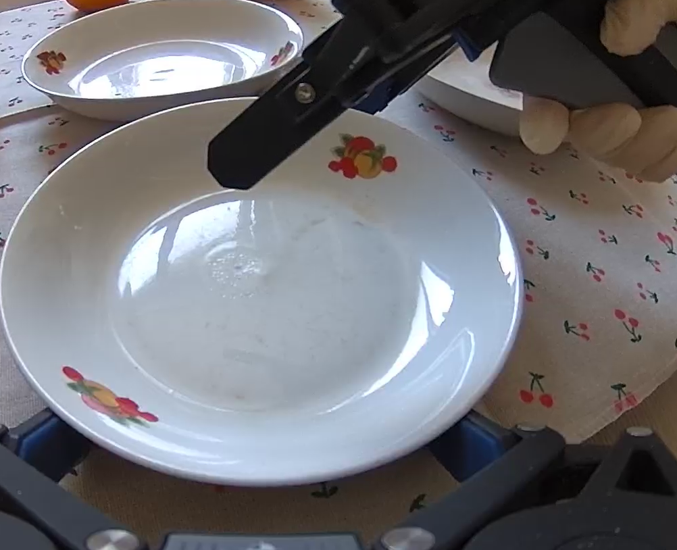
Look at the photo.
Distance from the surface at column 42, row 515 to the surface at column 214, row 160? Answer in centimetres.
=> approximately 10.5 cm
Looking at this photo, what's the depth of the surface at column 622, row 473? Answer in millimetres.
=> approximately 76 mm
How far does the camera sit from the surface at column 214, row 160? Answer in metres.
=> approximately 0.138 m
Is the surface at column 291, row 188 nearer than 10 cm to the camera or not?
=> nope
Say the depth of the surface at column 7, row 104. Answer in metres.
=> approximately 0.271 m
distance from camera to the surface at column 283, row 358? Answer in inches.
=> approximately 6.2 in
